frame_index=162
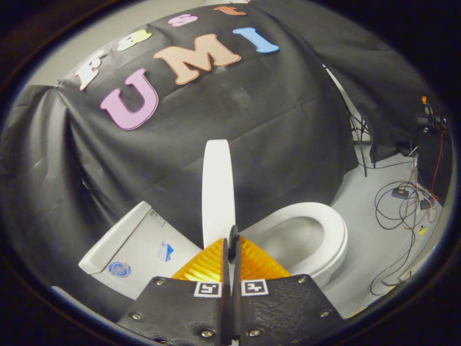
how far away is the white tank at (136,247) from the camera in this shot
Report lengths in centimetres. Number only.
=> 28
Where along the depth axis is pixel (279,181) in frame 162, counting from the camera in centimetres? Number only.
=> 75
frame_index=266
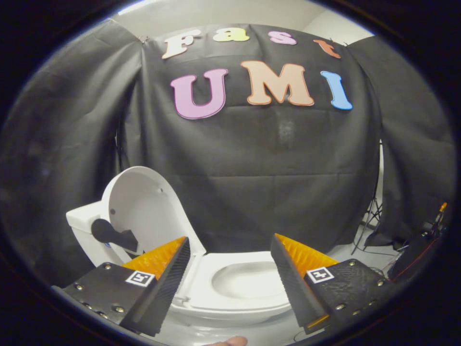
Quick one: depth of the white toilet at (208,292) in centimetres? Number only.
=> 33
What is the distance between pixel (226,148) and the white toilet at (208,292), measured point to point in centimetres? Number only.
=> 68
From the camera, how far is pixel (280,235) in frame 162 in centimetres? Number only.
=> 46
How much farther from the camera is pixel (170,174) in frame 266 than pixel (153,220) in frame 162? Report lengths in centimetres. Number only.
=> 35
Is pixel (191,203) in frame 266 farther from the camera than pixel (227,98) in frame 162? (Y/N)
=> Y
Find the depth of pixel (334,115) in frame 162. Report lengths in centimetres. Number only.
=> 70
